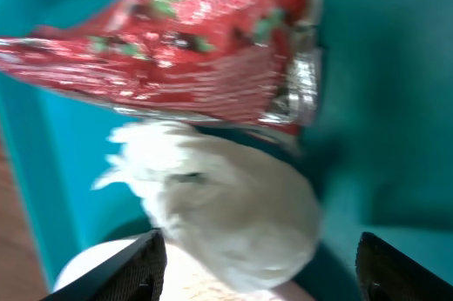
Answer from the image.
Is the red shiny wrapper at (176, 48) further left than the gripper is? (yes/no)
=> yes
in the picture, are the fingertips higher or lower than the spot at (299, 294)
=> The fingertips are higher in the picture.
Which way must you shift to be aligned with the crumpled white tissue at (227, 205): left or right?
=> Left, judging by the image.
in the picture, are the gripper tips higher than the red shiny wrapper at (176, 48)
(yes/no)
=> No.
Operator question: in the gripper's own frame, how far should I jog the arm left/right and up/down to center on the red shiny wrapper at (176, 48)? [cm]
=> It's 2.8 cm to the left and 6.1 cm up in the gripper's frame.
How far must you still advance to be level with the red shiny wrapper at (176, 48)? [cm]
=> 2.7 cm.
